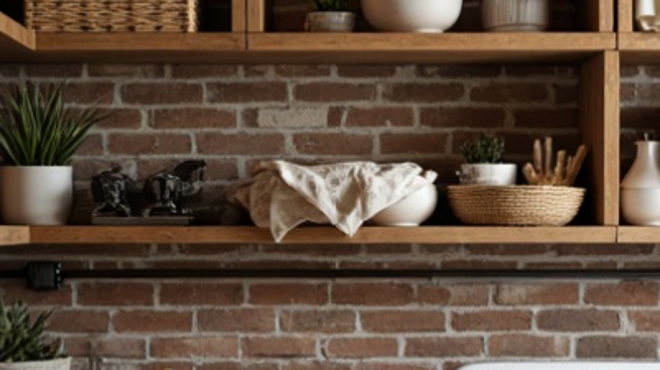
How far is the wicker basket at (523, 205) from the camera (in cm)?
335.2
